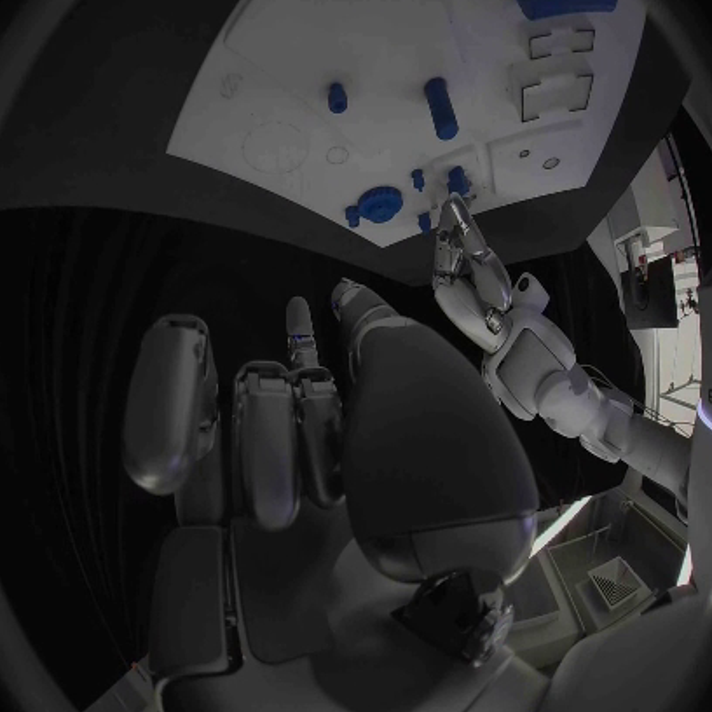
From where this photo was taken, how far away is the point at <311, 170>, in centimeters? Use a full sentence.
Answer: The depth of the point at <311, 170> is 21.6 cm.
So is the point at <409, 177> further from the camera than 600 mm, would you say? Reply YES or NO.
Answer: NO.
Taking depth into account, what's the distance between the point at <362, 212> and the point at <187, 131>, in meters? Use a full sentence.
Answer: The distance from the point at <362, 212> to the point at <187, 131> is 0.222 m.
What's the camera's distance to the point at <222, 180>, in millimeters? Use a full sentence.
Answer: From the lens, the point at <222, 180> is about 200 mm away.
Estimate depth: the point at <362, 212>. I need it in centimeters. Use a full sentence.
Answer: Measured from the camera, the point at <362, 212> is 29.3 cm away.
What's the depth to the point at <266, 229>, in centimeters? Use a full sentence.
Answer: Seen from the camera, the point at <266, 229> lies at a depth of 32.3 cm.
